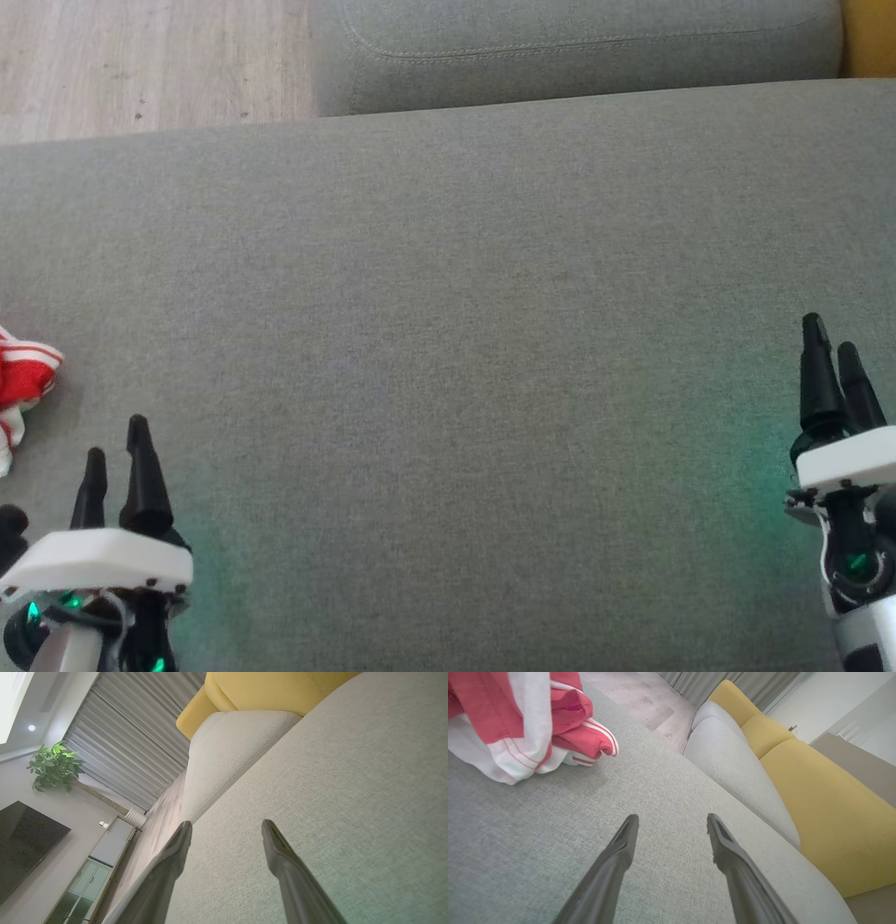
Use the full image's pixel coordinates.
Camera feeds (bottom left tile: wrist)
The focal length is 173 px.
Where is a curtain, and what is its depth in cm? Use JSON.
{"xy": [133, 742], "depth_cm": 330.6}
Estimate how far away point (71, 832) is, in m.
2.39
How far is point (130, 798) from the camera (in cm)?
382.9
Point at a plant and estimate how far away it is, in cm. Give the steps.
Location: (55, 767)
Opposite edges: (37, 790), (68, 752)
Span in the image = √((68 − 37)² + (790 − 752)²) = 49 px
True span ≈ 71.7 cm
Distance = focal length × true span / span in the image = 173 × 71.7 / 49 = 253.1 cm
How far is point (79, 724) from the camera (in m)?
3.04
